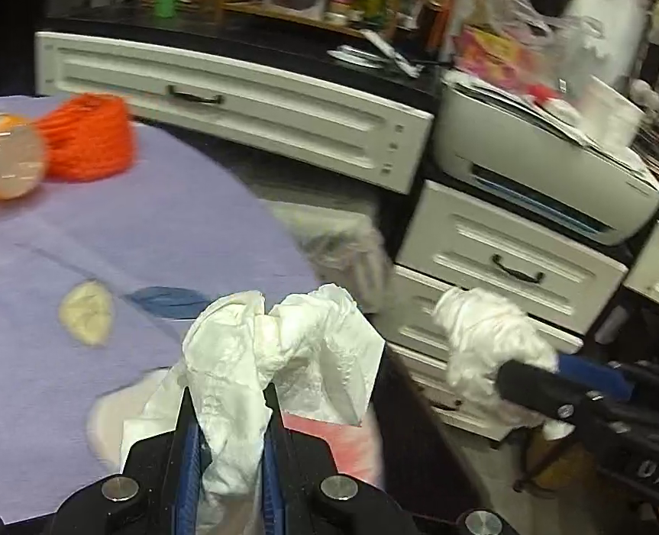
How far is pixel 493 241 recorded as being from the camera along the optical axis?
2.593 feet

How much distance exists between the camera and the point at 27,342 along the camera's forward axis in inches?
7.71

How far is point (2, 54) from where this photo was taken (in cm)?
110.2

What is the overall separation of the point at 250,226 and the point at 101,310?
131mm

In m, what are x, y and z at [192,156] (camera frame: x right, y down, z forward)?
(-0.119, -0.099, 0.394)

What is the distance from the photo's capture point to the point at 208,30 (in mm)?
743

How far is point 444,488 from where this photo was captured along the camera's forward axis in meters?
0.421

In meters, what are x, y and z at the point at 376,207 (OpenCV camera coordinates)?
(0.087, -0.110, 0.856)

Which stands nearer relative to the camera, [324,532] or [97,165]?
[324,532]

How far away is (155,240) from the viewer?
287 millimetres

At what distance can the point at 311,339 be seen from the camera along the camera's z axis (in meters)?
0.122

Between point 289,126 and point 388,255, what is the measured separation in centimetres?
29.2

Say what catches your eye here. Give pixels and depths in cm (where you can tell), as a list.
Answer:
- printer (543, 165): 66.0 cm
- orange-red net (88, 139)
- crumpled white tissue (276, 349): 11.4 cm

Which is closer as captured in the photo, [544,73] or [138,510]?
[138,510]

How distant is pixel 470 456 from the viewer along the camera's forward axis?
106.3 cm

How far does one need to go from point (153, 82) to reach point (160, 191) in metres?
0.533

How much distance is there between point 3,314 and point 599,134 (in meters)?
0.776

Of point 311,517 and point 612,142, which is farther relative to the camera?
point 612,142
